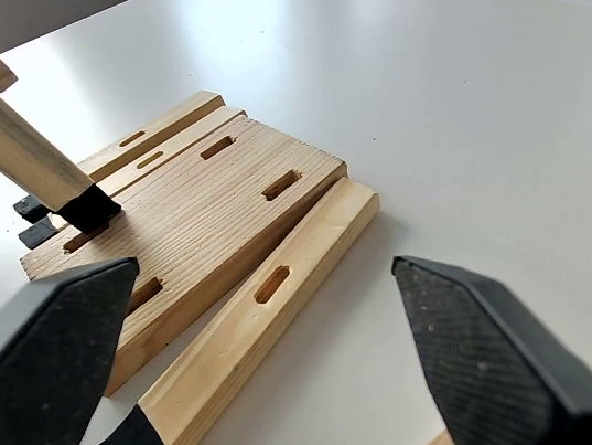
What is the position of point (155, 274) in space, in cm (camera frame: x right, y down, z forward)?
(-9.2, 3.4, 21.3)

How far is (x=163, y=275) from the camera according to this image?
21.1cm

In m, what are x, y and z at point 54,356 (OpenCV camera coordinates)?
(-0.046, 0.025, 0.060)

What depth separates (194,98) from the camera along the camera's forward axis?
0.378 metres

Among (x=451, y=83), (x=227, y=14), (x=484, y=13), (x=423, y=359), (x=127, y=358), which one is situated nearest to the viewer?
(x=423, y=359)

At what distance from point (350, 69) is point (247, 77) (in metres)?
0.128

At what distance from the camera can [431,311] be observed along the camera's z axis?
0.265ft

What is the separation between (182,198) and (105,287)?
19.1cm

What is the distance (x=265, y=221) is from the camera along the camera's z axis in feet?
0.764

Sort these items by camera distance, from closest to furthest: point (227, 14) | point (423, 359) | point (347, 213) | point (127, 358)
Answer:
point (423, 359)
point (127, 358)
point (347, 213)
point (227, 14)

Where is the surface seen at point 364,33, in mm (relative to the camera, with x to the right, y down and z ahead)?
(90, -250, 474)

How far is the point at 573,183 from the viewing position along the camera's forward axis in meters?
0.251

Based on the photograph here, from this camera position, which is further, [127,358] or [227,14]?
[227,14]

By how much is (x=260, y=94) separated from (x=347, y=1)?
0.918 ft

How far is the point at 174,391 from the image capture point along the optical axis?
0.552 feet

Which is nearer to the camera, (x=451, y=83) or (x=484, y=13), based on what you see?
(x=451, y=83)

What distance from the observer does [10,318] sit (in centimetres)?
5.8

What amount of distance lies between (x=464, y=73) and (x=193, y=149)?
0.940 ft

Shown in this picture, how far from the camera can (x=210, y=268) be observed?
0.211 metres

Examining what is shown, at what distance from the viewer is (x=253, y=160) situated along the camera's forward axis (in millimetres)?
282

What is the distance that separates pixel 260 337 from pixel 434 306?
12.4cm

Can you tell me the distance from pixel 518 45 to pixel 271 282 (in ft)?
1.260

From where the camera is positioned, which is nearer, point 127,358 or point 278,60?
point 127,358
